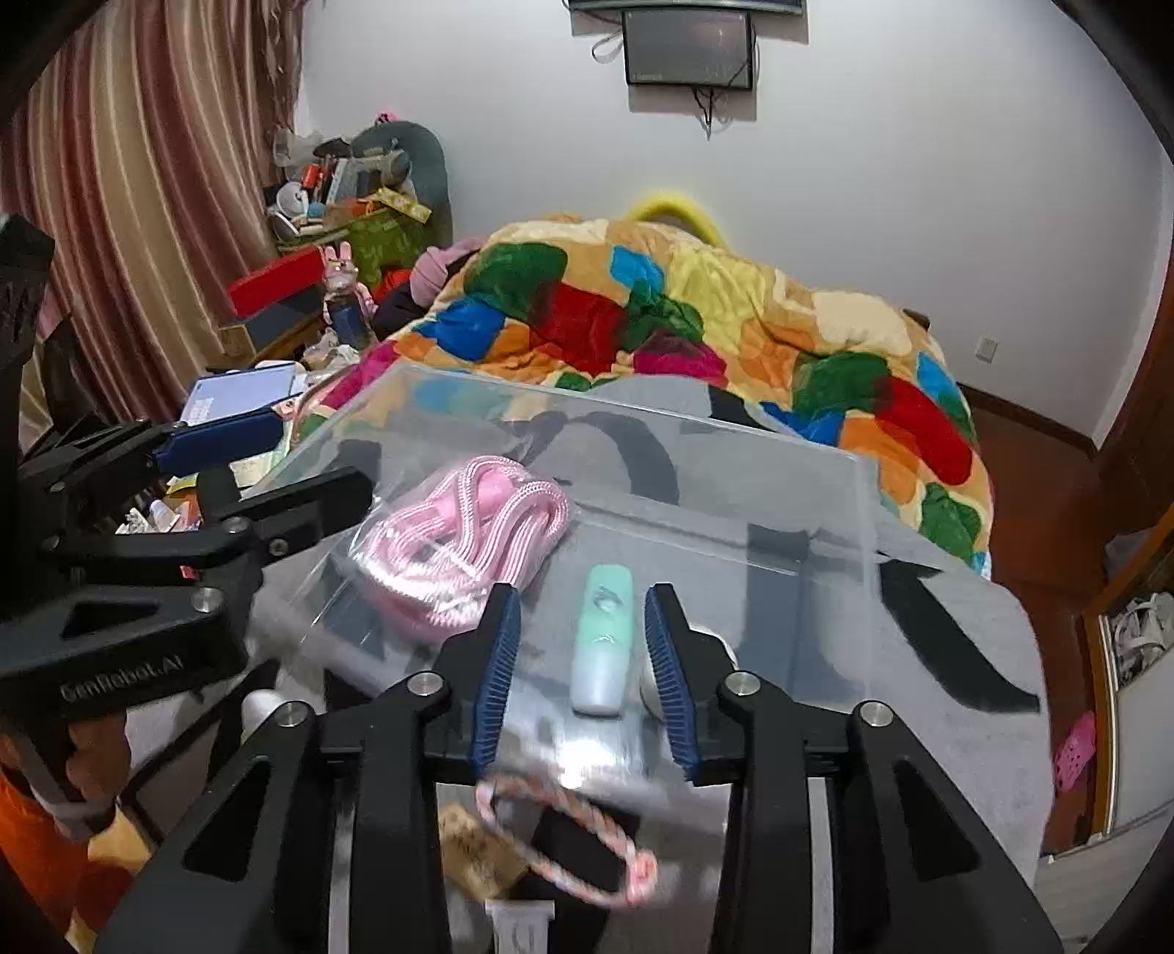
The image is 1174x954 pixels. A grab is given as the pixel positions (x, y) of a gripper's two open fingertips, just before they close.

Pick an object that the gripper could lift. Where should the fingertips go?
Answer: [[551, 641], [655, 647]]

